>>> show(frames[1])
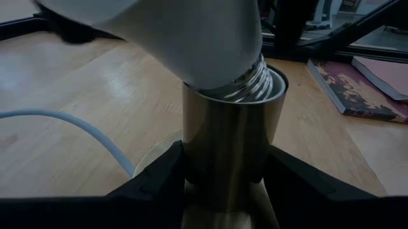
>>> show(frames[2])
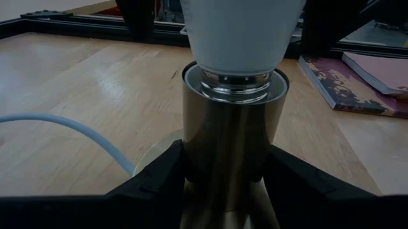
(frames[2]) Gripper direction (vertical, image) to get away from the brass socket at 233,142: down.
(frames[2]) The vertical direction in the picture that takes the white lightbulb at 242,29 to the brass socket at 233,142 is down.
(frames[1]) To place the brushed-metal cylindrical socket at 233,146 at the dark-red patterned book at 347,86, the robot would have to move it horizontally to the right in the image.
